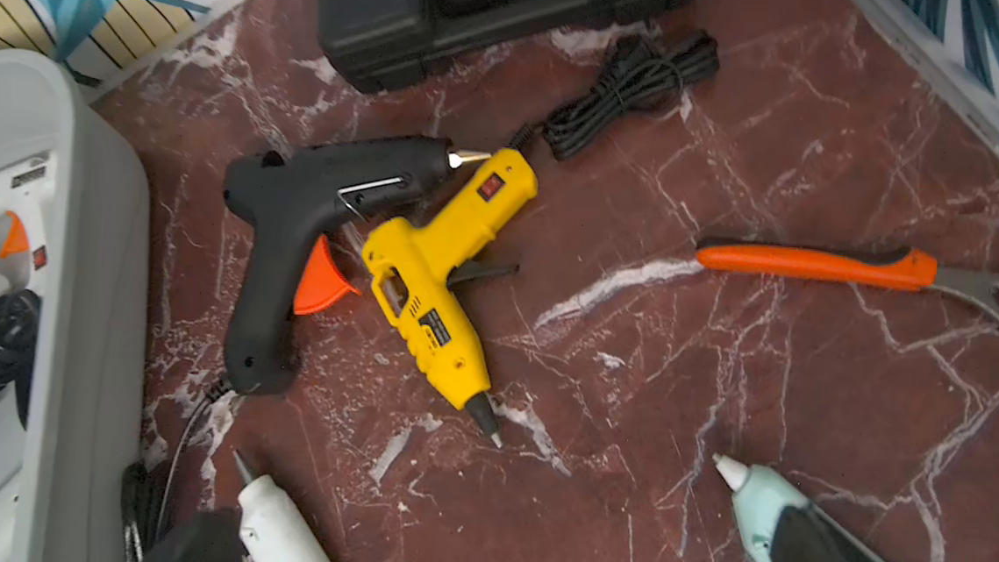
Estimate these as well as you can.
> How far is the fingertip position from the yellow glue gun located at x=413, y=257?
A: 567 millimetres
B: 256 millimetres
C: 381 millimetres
B
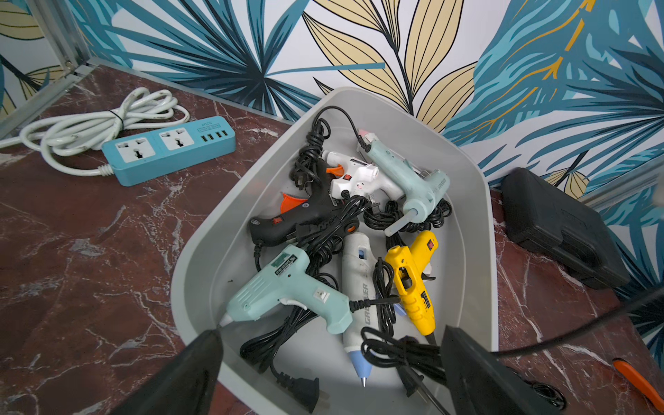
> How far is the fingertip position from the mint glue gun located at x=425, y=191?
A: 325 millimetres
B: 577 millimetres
A
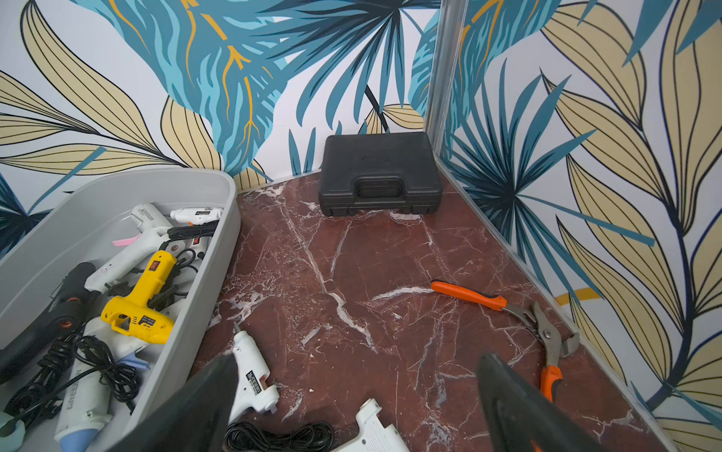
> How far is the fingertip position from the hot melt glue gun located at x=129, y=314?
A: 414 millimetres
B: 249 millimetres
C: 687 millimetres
A
